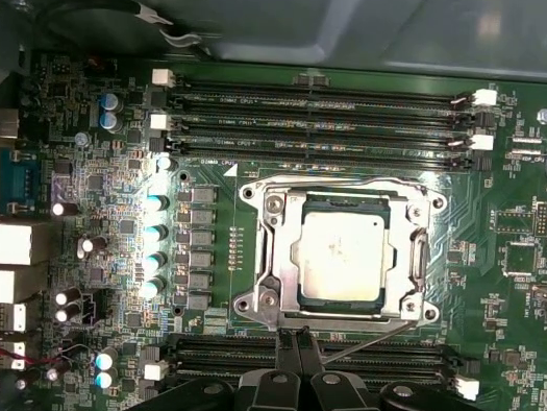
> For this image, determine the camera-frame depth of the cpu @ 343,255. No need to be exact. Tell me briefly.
Roughly 8 inches.
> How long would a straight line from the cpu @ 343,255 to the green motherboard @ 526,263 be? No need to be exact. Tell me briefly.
The distance is about 4 inches.
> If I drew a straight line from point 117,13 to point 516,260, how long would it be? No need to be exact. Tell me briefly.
About 9 inches.
